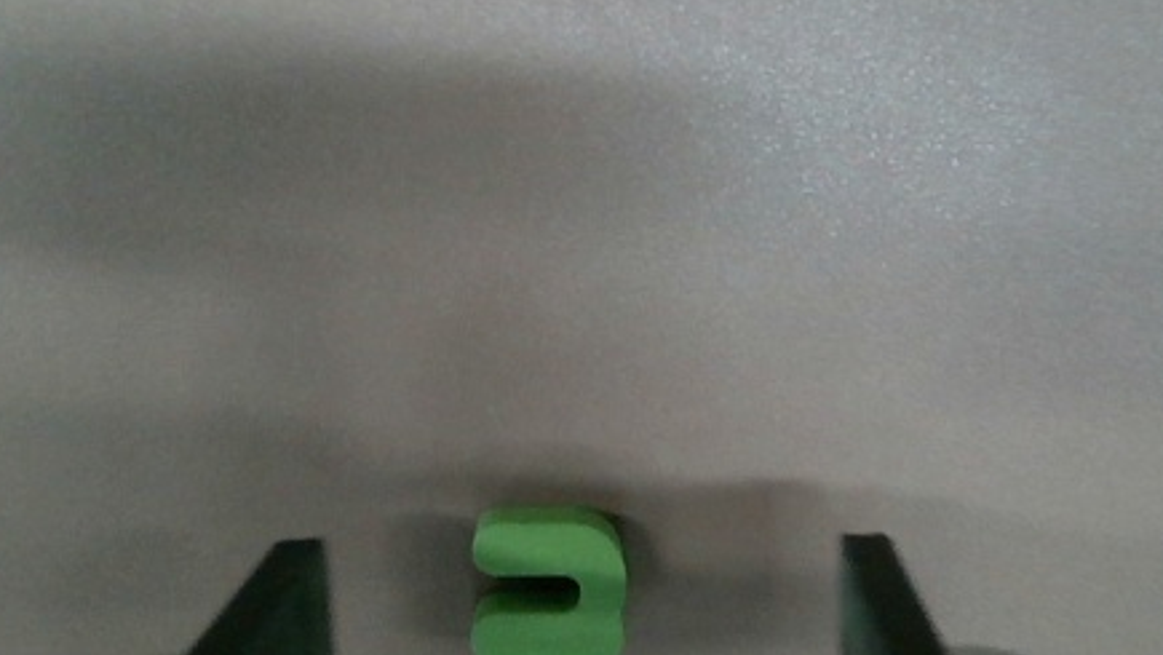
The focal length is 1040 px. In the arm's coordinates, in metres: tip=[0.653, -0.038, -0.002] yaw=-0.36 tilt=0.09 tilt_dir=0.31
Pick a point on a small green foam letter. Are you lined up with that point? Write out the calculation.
Small green foam letter: pixel (554, 613)
Where the gripper would land: (584, 568)
Offset right in the image ≈ -0.005 m
Offset up in the image ≈ -0.006 m
Image right, in the arm's axes = (cos(yaw), sin(yaw)) = (cos(-0.36), sin(-0.36)) = (0.936, -0.352)
Image up, in the arm's axes = (-sin(yaw), cos(yaw)) = (0.352, 0.936)
Move = offset right × image right + offset up × image up = -0.005 × (0.936, -0.352) + (-0.006) × (0.352, 0.936) = (-0.007, -0.004) m
New position = tip + move = (0.653, -0.038) + (-0.007, -0.004) = (0.646, -0.042) m
Length of the move = √((-0.007)² + (-0.004)²) = 0.008 m
Lined up (within 0.02 m)? 0.008 < 0.02, so yes
